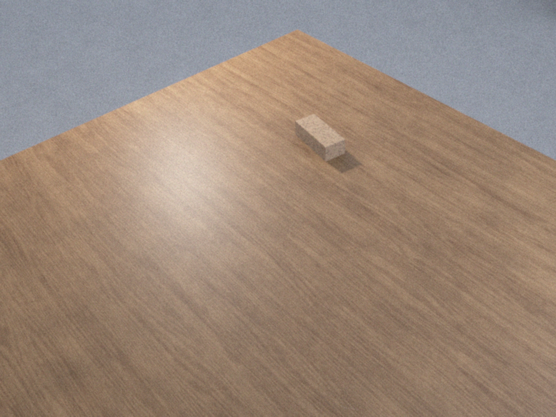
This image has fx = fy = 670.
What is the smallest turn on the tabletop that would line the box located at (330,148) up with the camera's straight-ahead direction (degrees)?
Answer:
29
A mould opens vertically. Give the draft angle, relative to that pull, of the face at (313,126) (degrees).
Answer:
90
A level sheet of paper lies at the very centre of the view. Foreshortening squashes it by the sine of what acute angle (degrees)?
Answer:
42
